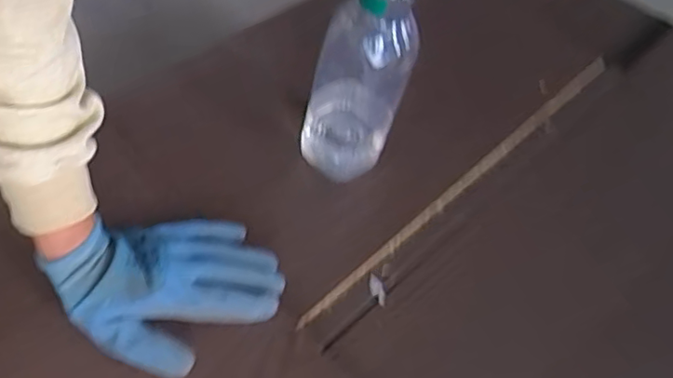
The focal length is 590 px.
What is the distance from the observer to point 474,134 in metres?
0.976

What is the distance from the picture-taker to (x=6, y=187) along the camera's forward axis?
0.410 meters

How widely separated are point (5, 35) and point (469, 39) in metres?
0.796

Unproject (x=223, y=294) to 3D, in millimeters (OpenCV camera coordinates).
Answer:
(-89, 83, 463)

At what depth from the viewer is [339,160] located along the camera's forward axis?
0.619 metres

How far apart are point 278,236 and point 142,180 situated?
0.598ft

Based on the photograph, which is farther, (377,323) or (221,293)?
(377,323)

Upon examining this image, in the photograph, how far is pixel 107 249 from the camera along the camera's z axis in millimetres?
454

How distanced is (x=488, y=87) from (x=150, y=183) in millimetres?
597

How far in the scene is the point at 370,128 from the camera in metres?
0.621

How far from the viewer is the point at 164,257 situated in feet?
1.516

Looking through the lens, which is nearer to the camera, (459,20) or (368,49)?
(368,49)

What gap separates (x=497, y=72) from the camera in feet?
3.095

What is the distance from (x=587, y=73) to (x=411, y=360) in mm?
486

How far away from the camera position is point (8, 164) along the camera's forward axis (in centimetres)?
38.1

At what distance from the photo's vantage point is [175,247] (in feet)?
1.585

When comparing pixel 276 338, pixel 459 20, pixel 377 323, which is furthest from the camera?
pixel 459 20

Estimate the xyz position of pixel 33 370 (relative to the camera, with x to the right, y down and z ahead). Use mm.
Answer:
(-238, 143, 445)

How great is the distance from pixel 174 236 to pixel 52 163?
0.133 m

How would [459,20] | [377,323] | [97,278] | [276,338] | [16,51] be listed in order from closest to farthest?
[16,51], [97,278], [276,338], [377,323], [459,20]

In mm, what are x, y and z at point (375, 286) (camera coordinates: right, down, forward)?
(34, 88, 558)

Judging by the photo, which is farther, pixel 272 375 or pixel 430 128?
pixel 430 128

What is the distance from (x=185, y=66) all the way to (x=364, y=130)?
0.753ft
